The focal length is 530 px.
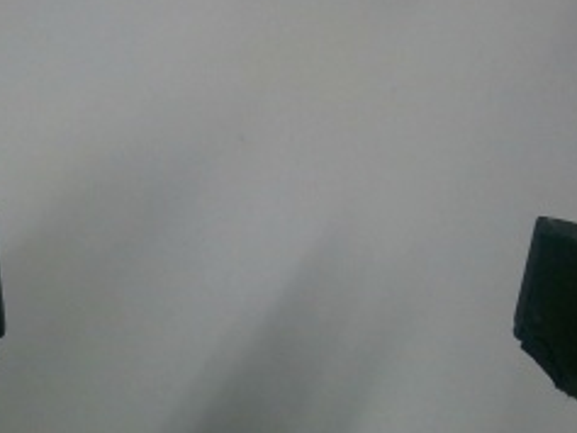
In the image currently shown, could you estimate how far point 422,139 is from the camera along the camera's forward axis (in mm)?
228

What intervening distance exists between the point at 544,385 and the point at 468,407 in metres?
0.028

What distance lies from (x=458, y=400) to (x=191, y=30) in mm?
184

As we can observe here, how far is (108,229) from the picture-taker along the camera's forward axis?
0.182m

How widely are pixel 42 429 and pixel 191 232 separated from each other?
79 mm

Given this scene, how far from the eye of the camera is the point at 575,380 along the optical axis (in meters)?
0.088

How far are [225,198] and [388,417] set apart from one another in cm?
9.2

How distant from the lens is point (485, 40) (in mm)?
265

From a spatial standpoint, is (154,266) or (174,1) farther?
(174,1)

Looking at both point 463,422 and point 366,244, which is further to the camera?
point 366,244

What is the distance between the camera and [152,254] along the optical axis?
18.1cm

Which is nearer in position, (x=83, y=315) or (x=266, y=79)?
(x=83, y=315)

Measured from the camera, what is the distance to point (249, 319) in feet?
0.581

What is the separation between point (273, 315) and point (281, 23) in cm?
14.3

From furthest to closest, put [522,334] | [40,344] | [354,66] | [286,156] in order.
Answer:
[354,66], [286,156], [40,344], [522,334]

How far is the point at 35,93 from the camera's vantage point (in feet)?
0.672

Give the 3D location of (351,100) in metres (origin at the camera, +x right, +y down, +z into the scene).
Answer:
(0.026, -0.050, 0.232)

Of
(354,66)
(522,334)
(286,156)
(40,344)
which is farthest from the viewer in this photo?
(354,66)

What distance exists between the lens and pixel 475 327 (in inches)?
7.52

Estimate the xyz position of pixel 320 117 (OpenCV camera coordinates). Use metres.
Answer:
(0.012, -0.041, 0.225)

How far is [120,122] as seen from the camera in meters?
0.205

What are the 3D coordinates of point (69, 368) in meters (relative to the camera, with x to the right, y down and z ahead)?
(-0.068, 0.048, 0.158)
